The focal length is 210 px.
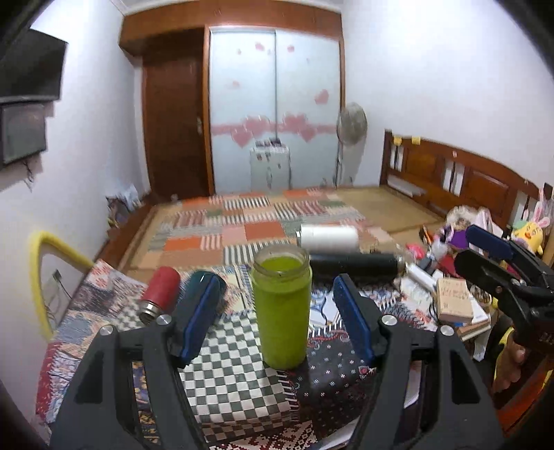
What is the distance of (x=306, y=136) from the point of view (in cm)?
221.6

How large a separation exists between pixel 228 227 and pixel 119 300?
66.0cm

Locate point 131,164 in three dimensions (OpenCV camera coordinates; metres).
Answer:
(-1.771, -0.706, 2.069)

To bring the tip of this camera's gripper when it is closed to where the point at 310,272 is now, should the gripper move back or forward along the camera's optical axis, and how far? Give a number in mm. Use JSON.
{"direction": "forward", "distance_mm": 74}

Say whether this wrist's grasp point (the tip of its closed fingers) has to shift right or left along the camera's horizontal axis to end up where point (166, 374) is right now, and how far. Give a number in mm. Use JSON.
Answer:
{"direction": "left", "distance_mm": 33}

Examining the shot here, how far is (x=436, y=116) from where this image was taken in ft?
3.373

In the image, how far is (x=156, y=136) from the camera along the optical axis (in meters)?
2.291

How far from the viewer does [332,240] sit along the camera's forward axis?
0.439 m

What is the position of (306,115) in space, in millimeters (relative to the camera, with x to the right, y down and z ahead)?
(319, -1177, 2112)

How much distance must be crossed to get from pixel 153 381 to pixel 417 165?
5.712 ft

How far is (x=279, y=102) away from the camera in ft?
6.533

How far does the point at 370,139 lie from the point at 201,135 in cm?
201.1

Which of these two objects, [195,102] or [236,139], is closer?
[236,139]

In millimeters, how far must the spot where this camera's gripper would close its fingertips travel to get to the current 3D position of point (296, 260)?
75

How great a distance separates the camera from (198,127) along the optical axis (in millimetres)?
2393

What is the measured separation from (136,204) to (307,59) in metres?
2.318

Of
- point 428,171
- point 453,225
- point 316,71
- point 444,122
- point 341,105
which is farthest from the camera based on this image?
point 341,105

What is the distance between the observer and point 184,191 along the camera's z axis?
2.695 m

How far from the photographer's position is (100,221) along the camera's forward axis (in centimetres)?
136.2

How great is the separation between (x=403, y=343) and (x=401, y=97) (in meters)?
1.906

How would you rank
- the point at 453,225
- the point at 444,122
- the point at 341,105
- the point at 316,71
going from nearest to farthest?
the point at 453,225 → the point at 444,122 → the point at 316,71 → the point at 341,105

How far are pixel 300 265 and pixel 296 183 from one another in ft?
7.504

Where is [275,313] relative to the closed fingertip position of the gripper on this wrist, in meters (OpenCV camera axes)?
(-0.002, 0.054, 0.065)

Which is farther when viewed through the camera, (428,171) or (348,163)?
(348,163)

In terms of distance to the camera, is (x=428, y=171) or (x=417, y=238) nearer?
(x=417, y=238)

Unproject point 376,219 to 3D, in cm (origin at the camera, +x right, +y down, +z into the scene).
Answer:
(56.9, -2.2, 113.4)

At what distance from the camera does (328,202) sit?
1367mm
